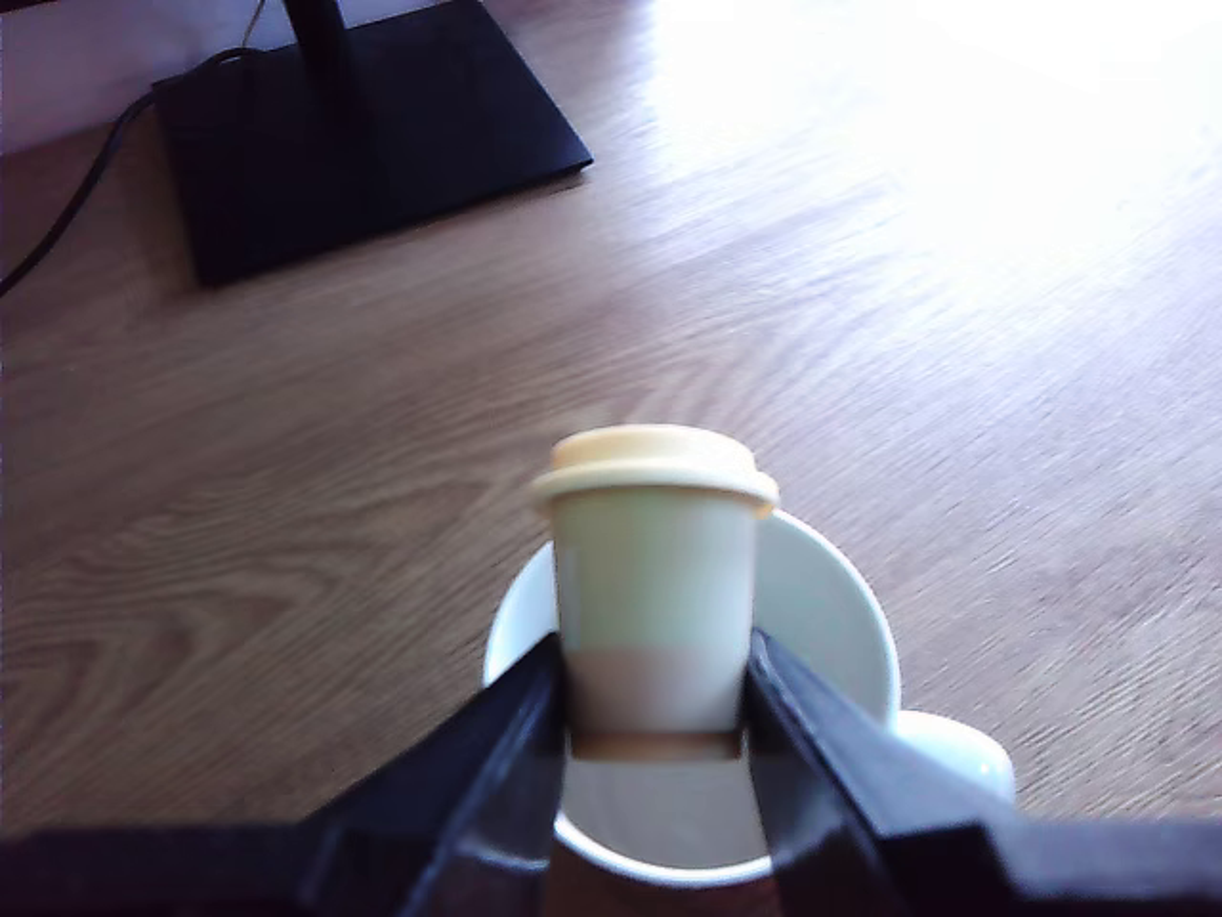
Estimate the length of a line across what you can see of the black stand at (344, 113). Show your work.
True span ≈ 18.8 cm
Edge pixels: (172, 168), (519, 58)
Span in pixels = √((519 - 172)² + (168 - 58)²) = 364 px
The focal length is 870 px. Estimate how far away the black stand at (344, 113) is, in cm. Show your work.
Depth = focal length × true span / span in pixels = 870 × 18.8 / 364 = 44.9 cm
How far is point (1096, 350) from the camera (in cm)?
32.2
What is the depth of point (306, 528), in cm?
30.0
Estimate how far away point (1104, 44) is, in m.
0.453
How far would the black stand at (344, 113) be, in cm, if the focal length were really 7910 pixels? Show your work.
Depth = focal length × true span / span in pixels = 7910 × 18.8 / 364 = 408.5 cm
